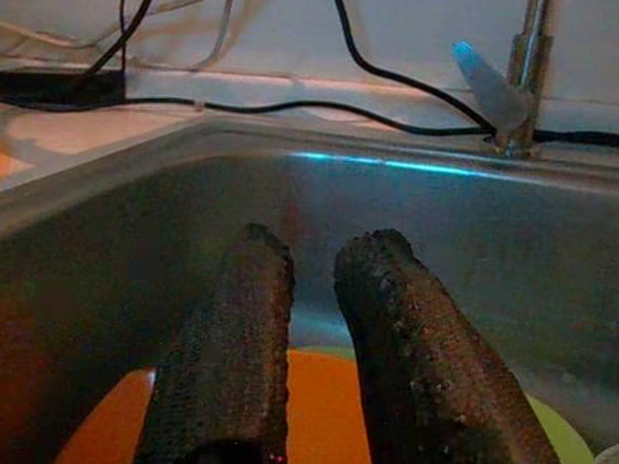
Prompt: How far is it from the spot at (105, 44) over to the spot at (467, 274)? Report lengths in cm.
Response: About 44.0cm.

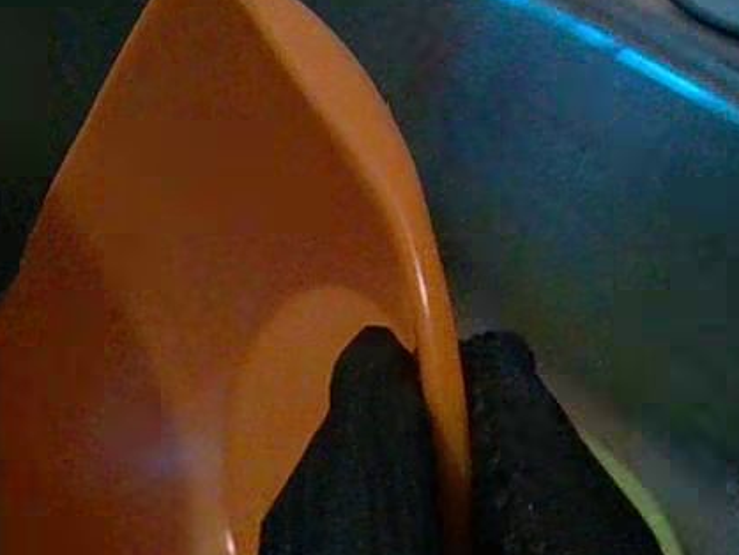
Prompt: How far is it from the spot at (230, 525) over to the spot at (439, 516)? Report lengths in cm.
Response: About 13.2cm.

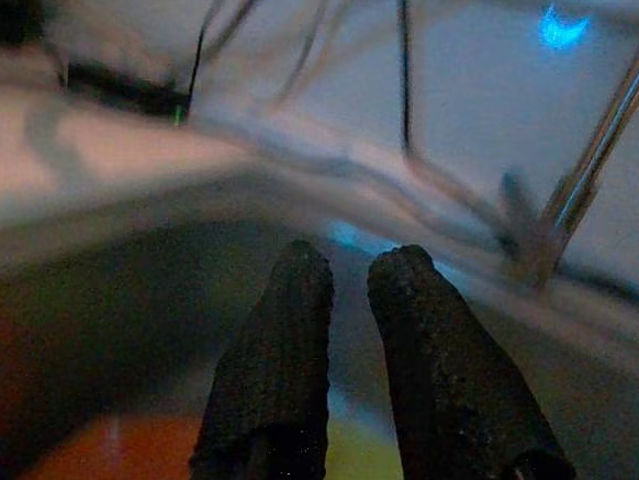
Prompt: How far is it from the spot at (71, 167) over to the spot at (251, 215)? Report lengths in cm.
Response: About 13.8cm.

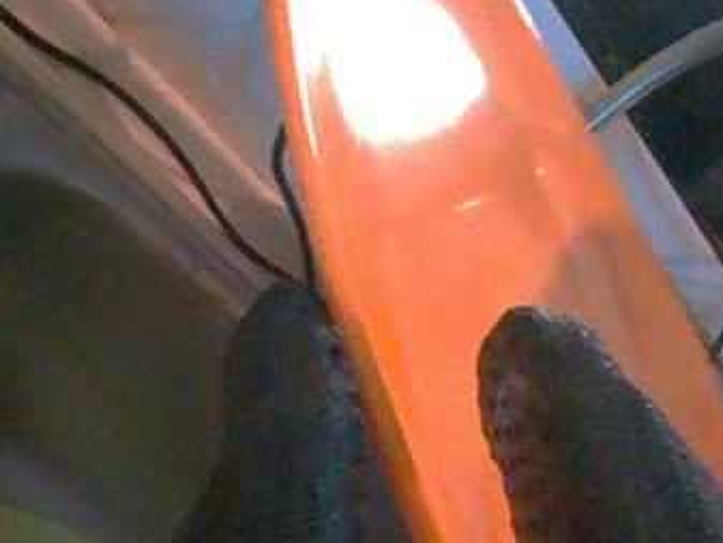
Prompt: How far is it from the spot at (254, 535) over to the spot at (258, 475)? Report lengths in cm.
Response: About 0.6cm.

